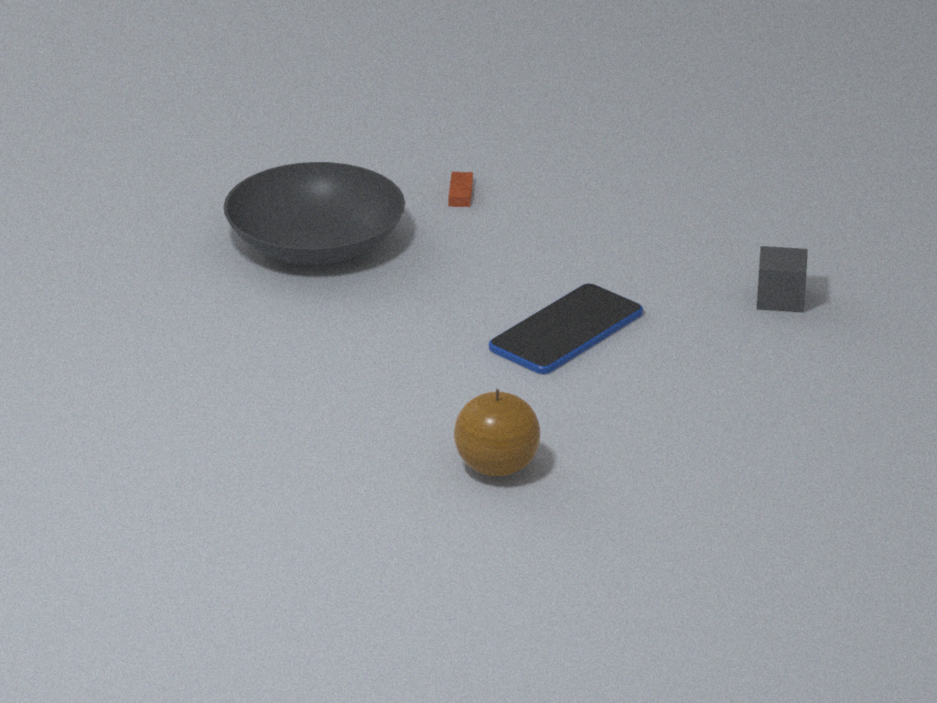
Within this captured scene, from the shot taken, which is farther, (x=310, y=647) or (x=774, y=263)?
(x=774, y=263)

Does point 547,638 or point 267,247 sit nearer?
point 547,638

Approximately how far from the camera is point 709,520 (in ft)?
7.42

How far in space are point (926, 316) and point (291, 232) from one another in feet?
1.95

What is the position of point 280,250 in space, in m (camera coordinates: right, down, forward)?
(-0.170, -0.092, 2.560)

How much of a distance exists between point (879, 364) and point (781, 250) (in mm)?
154

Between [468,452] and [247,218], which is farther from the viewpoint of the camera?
[247,218]

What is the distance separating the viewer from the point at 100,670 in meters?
2.10

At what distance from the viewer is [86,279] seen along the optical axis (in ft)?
8.49

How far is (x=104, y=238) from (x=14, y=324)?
169 millimetres

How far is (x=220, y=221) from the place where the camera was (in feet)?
8.79

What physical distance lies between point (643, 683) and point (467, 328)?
0.52 meters

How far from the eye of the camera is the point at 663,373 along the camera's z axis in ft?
8.04

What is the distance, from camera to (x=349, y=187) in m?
2.69

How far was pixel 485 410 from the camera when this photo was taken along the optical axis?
228.2 cm

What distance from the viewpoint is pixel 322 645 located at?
212.2 centimetres

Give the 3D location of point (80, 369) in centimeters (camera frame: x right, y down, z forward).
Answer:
(-33.7, 1.6, 245.5)

